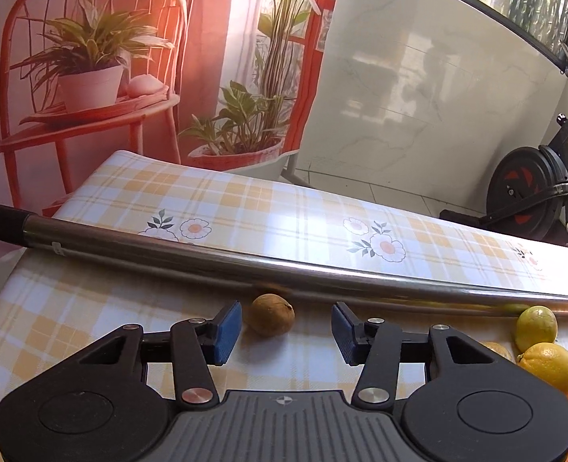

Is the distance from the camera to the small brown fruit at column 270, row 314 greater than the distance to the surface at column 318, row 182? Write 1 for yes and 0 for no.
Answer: 0
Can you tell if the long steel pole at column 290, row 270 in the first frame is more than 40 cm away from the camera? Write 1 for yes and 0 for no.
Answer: 0
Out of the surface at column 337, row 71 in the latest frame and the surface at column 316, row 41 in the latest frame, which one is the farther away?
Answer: the surface at column 337, row 71 in the latest frame
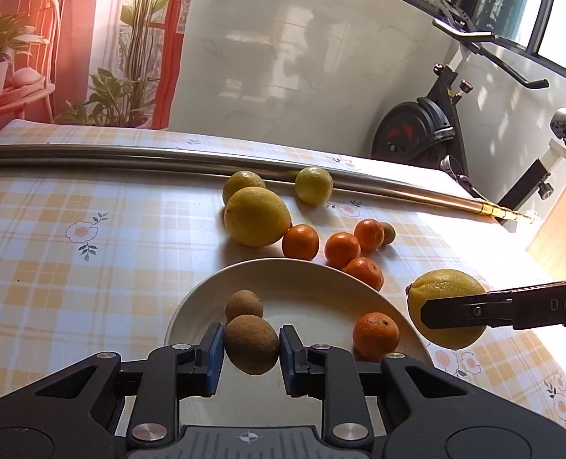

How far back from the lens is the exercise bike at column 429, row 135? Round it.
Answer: 124 cm
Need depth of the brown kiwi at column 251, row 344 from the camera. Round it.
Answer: 13 cm
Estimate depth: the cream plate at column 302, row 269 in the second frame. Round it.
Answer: 28 cm
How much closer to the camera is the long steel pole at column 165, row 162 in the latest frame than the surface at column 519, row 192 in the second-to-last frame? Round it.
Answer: 61 cm
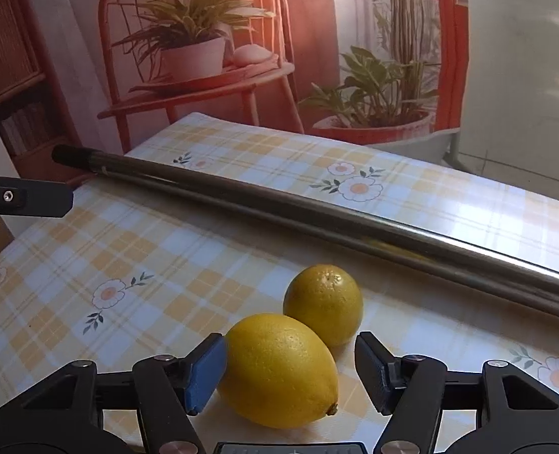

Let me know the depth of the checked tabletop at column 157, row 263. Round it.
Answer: 30 cm
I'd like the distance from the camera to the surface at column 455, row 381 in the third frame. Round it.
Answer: 8 cm
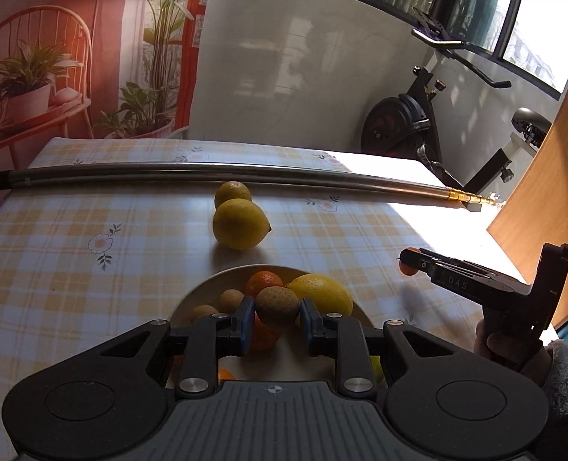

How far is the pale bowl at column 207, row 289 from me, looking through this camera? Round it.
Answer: 24 cm
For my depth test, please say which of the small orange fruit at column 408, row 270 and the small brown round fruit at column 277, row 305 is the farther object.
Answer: the small orange fruit
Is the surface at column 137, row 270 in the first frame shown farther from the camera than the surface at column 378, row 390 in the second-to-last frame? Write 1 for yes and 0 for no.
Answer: 1
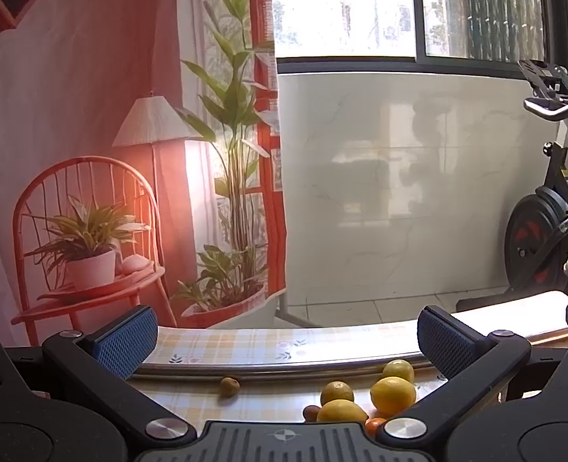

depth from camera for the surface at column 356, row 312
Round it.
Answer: 172 cm
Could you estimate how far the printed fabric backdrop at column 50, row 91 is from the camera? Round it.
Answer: 79 cm
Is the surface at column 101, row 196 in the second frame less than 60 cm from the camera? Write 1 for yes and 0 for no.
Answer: 1
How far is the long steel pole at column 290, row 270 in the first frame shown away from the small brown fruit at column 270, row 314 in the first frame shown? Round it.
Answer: 4 cm
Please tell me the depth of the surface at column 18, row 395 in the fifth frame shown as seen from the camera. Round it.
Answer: 6 cm
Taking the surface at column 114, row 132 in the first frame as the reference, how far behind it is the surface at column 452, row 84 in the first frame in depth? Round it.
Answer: 49 cm
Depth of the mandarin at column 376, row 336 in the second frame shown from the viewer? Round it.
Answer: 23 cm
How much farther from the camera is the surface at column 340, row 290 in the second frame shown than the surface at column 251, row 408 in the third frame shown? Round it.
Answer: 13 cm
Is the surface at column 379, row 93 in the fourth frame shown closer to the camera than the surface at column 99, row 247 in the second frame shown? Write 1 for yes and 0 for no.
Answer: 0
